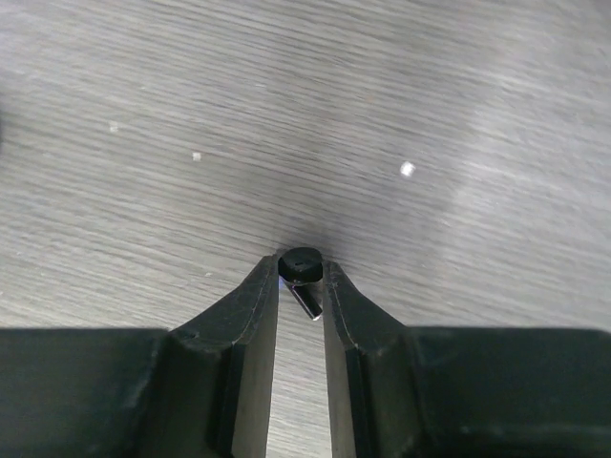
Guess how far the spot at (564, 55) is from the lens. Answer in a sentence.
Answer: The spot at (564, 55) sits about 12.1 centimetres away.
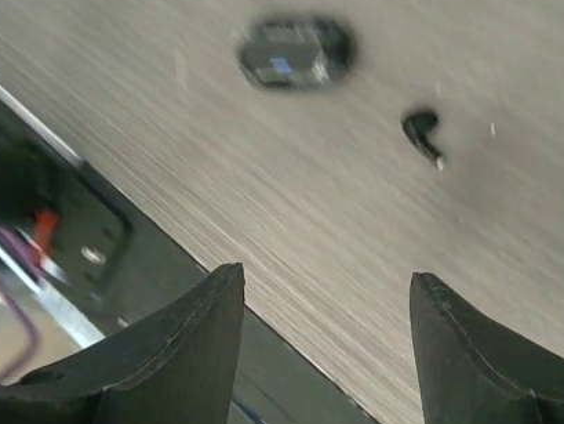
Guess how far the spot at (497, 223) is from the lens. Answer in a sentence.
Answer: The spot at (497, 223) sits about 26.1 centimetres away.
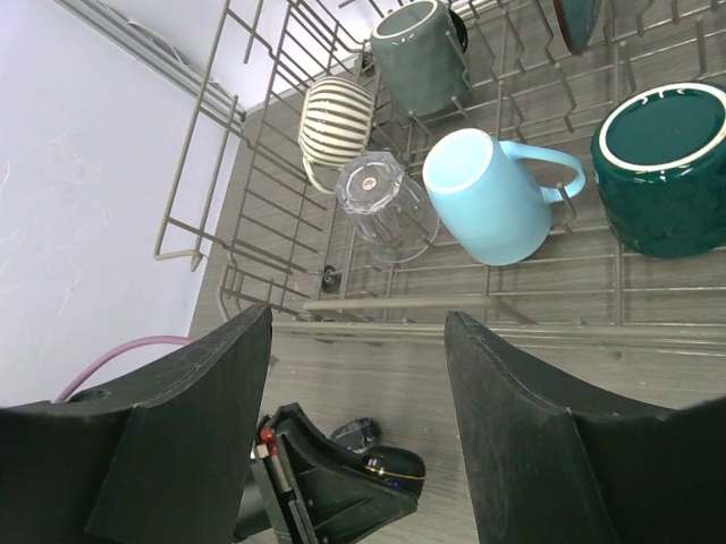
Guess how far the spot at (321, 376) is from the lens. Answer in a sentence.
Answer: The spot at (321, 376) sits about 52.7 centimetres away.
